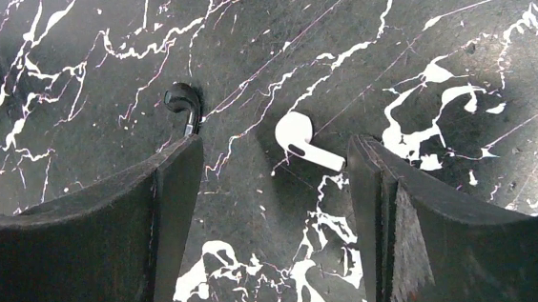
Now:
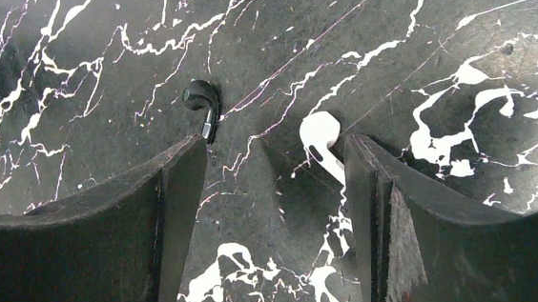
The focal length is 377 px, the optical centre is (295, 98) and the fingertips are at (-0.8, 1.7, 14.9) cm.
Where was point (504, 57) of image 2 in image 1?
[467, 56]
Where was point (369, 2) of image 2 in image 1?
[341, 5]
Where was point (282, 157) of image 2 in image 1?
[262, 156]
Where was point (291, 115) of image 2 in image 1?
[269, 115]
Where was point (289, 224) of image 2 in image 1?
[270, 220]
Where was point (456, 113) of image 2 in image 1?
[424, 110]
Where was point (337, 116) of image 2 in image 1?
[313, 115]
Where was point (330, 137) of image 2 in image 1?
[305, 136]
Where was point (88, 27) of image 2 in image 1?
[70, 32]
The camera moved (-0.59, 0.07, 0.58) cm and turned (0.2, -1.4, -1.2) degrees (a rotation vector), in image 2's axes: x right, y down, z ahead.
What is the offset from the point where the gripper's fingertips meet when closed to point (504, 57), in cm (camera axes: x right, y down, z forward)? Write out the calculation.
In image 1: (467, 56)
Lens distortion: small
With the camera's turn undone = (467, 56) rotated by (-0.2, 1.4, 1.2) degrees = (479, 61)
Shift in x = 479 - 504 = -25 px
Pixels from centre = 479 - 295 = 184 px
Depth = (focal length * move right - pixels from centre * move ahead) / shift = (377 * (-0.59) - 184 * 0.58) / (-25) = (-222.43 - 106.72) / (-25) = -329.15 / (-25) = 13.2 cm
Right of the camera = (x - centre x) * depth / focal length = (504 - 295) * 13.2 / 377 = 7.3 cm
Down from the camera = (y - centre y) * depth / focal length = (57 - 98) * 13.2 / 377 = -1.4 cm
Offset = (right, down, depth) - fingertips = (7.3, -1.4, 13.2) - (-0.8, 1.7, 14.9) = (8.1, -3.1, -1.7) cm
Between the fingers? no
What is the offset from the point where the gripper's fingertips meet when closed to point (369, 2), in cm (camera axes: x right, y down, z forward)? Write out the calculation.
In image 1: (341, 5)
Lens distortion: small
With the camera's turn undone = (341, 5) rotated by (-0.2, 1.4, 1.2) degrees = (352, 7)
Shift in x = 352 - 369 = -17 px
Pixels from centre = 352 - 295 = 57 px
Depth = (focal length * move right - pixels from centre * move ahead) / shift = (377 * (-0.59) - 57 * 0.58) / (-17) = (-222.43 - 33.06) / (-17) = -255.49 / (-17) = 15.0 cm
Right of the camera = (x - centre x) * depth / focal length = (369 - 295) * 15.0 / 377 = 2.9 cm
Down from the camera = (y - centre y) * depth / focal length = (2 - 98) * 15.0 / 377 = -3.8 cm
Offset = (right, down, depth) - fingertips = (2.9, -3.8, 15.0) - (-0.8, 1.7, 14.9) = (3.7, -5.5, 0.1) cm
Between the fingers? no
